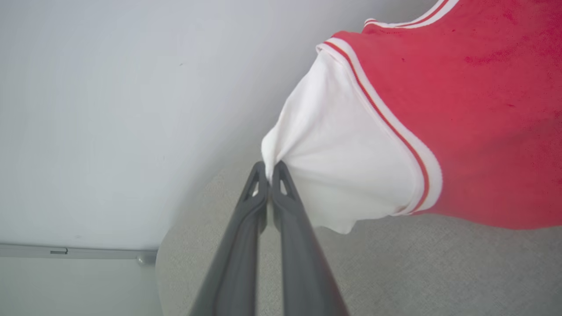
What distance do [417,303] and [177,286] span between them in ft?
1.26

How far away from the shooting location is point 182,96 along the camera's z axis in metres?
0.48

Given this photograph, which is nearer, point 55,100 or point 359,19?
point 55,100

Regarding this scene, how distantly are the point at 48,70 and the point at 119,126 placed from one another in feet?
0.48

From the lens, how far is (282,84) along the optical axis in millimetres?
600

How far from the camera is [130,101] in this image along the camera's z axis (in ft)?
1.42

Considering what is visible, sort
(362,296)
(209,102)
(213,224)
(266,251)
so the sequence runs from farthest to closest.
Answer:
(209,102), (213,224), (266,251), (362,296)

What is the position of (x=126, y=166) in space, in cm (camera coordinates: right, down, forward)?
(-37.4, 4.0, 51.4)

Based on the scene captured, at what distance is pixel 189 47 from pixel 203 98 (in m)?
0.12

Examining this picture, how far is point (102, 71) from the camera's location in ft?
1.25

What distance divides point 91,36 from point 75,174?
30.6 centimetres

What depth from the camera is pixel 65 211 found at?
49.7 centimetres

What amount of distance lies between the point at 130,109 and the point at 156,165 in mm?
167

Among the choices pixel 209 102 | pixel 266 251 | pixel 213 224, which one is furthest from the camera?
pixel 209 102

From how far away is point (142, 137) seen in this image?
492 mm

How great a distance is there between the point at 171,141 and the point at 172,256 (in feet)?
0.87

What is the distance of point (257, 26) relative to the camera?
473mm

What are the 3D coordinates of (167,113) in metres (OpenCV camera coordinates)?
(-0.258, -0.084, 0.488)

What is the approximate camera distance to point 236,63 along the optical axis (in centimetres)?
50.0

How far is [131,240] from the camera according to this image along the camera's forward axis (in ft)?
2.20

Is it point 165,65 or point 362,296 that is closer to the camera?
point 362,296

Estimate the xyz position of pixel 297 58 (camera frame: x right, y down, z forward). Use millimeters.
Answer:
(47, -247, 574)

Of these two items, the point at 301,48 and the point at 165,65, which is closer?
the point at 165,65
